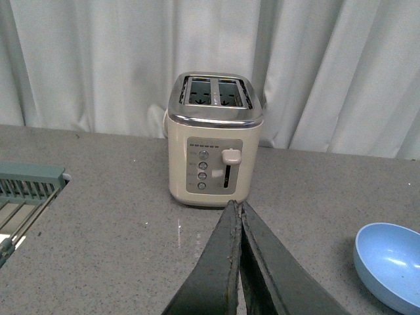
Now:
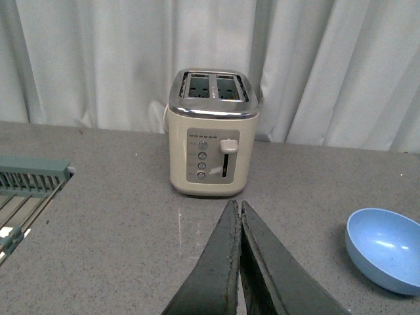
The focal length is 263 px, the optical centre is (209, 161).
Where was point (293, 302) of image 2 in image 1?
on the gripper
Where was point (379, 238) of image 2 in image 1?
[389, 255]
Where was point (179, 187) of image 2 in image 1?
[178, 197]
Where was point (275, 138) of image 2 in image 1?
[279, 144]
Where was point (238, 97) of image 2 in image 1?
[241, 103]
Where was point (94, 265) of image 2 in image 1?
[87, 282]
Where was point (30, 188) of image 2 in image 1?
[24, 195]
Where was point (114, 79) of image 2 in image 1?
[112, 82]
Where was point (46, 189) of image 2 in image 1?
[41, 196]
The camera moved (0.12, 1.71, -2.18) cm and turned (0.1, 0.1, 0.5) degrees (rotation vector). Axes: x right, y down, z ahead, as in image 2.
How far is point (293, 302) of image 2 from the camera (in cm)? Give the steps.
In image 1: it moves with the camera, so can't triangulate
Depth ≈ 5.7 cm
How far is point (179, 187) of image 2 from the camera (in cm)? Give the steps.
In image 1: (178, 197)
Lens distortion: small
Without the rotation = (178, 197) rotated by (-0.1, -0.1, -0.5) degrees = (178, 198)
Disparity in y = 198 - 187 = 11 px
Pixels from centre = 198 - 161 = 37 px
Depth = (focal length * move down - pixels from centre * move ahead) / disparity = (263 * 1.71 - 37 * (-2.18)) / 11 = (449.73 - (-80.66)) / 11 = 530.39 / 11 = 48.2 cm
